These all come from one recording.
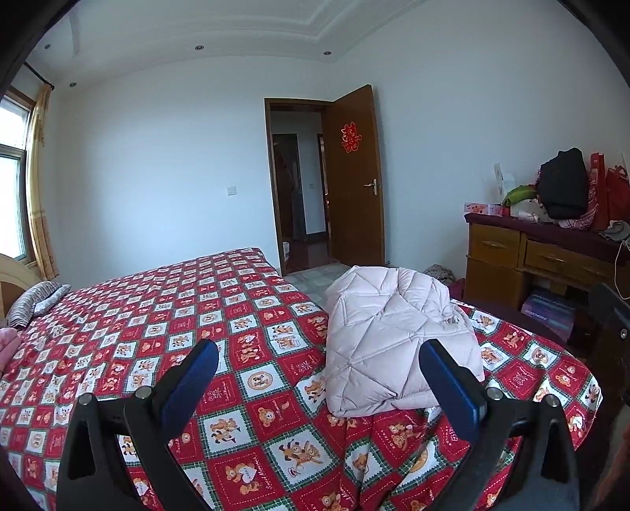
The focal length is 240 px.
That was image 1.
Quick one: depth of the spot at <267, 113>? 216 centimetres
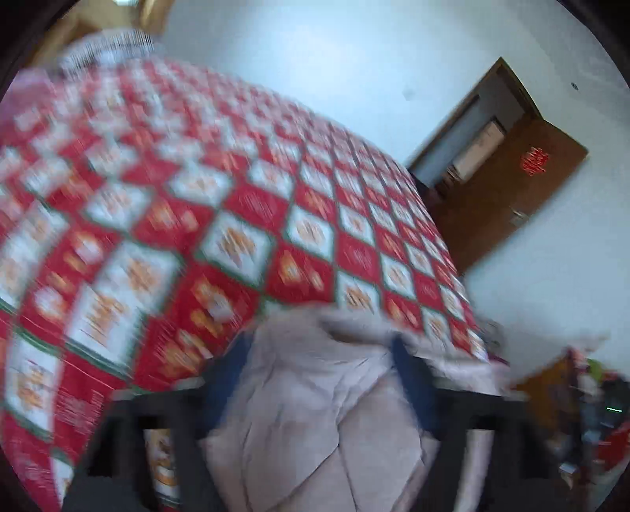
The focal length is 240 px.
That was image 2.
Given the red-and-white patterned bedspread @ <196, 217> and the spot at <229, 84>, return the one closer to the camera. the red-and-white patterned bedspread @ <196, 217>
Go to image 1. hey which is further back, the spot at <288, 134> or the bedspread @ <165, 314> the spot at <288, 134>
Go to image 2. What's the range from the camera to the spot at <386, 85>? 146 centimetres
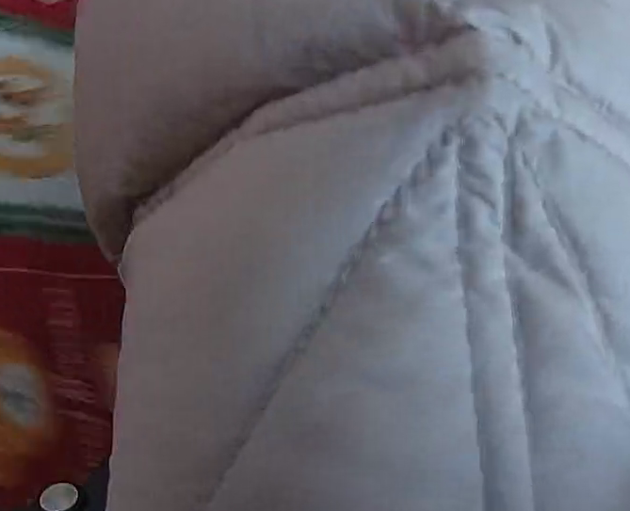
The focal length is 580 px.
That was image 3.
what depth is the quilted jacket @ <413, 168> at 8 centimetres
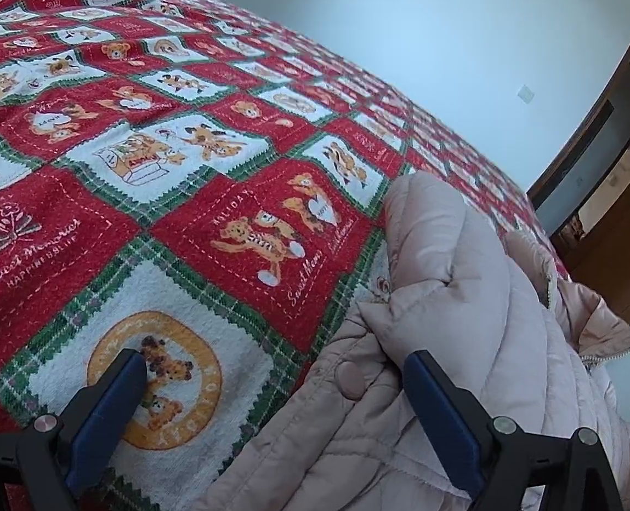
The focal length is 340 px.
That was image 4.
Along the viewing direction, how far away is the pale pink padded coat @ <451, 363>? 12 centimetres
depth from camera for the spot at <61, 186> 13 centimetres
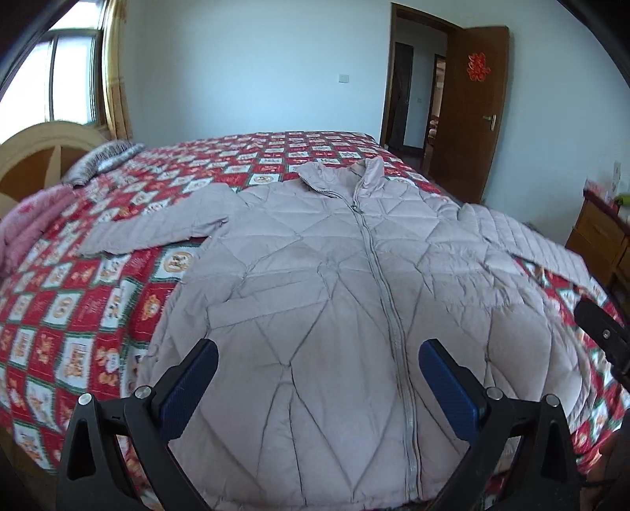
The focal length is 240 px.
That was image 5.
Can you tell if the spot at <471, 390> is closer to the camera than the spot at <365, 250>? yes
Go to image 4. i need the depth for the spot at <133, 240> 14 centimetres
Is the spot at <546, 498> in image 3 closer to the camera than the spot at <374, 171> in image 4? yes
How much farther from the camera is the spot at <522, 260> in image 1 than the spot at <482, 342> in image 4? 66 centimetres
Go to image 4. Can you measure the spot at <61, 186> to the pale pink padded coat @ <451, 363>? 20 centimetres
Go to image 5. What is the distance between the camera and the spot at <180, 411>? 6 centimetres
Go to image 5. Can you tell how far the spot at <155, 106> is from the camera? 155 centimetres
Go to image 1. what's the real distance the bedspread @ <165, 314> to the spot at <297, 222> 372 centimetres
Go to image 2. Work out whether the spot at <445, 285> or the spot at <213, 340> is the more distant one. the spot at <445, 285>
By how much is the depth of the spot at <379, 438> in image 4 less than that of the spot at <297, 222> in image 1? 417 centimetres
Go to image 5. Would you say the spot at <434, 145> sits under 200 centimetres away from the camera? no
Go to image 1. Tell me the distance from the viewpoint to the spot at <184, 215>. 205 centimetres
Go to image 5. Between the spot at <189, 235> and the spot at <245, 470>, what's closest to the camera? the spot at <245, 470>
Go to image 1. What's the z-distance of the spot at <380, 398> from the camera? 31 centimetres
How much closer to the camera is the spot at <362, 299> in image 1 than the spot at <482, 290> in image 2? 132 centimetres
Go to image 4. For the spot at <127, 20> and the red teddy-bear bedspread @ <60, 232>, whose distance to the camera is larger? the spot at <127, 20>
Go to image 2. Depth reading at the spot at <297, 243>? 35 centimetres
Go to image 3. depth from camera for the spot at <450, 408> 7 centimetres
